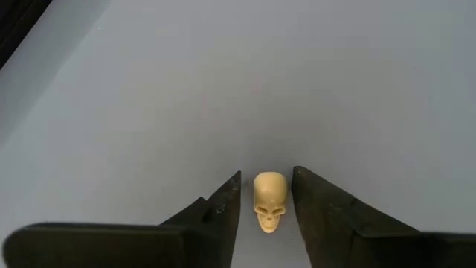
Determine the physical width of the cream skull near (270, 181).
1.2 cm
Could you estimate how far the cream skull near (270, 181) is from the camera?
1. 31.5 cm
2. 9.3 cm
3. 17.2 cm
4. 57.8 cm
2
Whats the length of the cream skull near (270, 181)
2.5 cm
